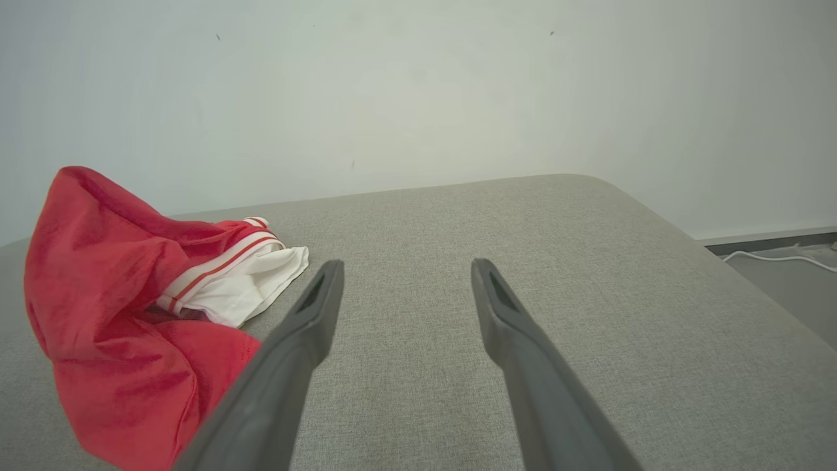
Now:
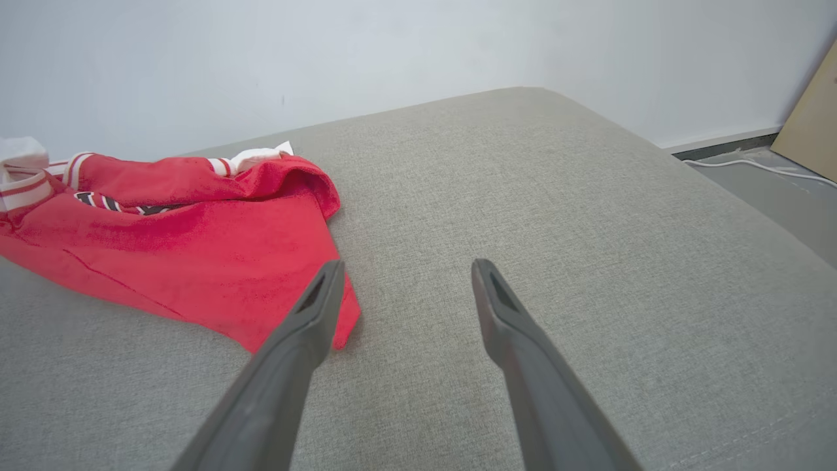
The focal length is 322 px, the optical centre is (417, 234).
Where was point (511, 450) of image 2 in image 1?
out of view
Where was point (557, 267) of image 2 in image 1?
[607, 377]
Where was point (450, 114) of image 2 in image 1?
[504, 201]
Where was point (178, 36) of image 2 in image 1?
[273, 110]
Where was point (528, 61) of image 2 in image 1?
[578, 150]
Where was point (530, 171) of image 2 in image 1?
[582, 271]
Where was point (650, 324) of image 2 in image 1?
[698, 449]
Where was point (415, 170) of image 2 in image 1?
[472, 257]
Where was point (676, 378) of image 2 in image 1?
out of view
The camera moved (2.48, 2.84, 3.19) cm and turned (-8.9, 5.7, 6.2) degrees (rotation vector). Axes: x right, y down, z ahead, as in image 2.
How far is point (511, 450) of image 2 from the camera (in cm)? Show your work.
Same point in image 1: out of view, so can't triangulate
Depth ≈ 16.0 cm
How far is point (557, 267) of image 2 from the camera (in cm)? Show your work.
Same point in image 1: (607, 377)
Lens distortion: small
Corrected for the turn = (607, 377) rotated by (8.9, -5.7, -6.2) degrees = (568, 298)
Shift in y = 298 - 267 = 31 px
Pixels from centre = 298 - 234 = 64 px
Depth = (focal length · move down - pixels from centre · move ahead) / shift = (322 · 2.84 - 64 · 3.19) / 31 = (914.48 - 204.16) / 31 = 710.32 / 31 = 22.9 cm
